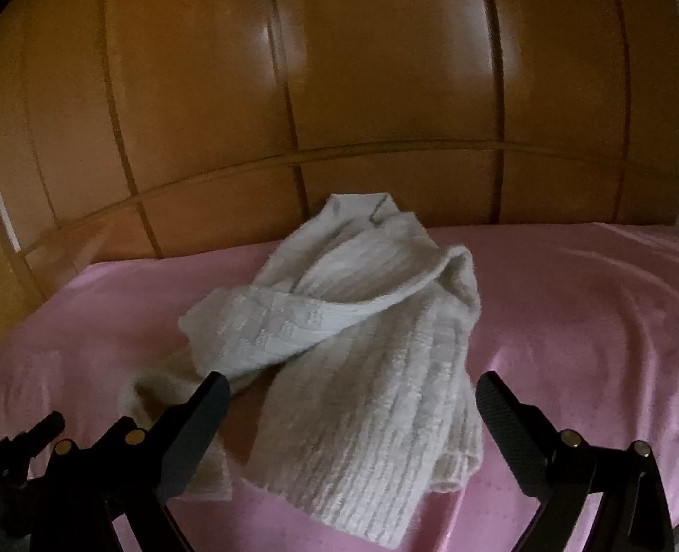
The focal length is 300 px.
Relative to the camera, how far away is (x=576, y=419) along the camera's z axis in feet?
0.583

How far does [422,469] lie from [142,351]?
0.369m

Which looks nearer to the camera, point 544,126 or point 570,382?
point 570,382

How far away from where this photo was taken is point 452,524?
0.138 meters

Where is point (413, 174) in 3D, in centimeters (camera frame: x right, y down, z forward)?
(13.7, -19.2, 53.1)

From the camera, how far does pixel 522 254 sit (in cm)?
43.8

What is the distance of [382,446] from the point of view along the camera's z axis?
151mm

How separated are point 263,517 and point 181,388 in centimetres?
13.6

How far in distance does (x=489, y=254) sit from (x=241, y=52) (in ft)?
1.811

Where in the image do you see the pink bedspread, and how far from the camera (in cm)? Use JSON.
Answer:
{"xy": [595, 330], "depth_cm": 25.4}

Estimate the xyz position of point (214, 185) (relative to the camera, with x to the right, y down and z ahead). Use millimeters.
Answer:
(-253, -183, 550)

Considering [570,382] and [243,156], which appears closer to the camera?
[570,382]

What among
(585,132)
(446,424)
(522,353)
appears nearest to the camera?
(446,424)

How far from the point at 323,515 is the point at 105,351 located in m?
0.405

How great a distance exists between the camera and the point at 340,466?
14.2cm

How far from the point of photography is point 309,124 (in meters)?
0.482

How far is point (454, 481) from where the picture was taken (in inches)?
5.80

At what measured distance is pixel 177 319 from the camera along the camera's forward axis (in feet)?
1.312
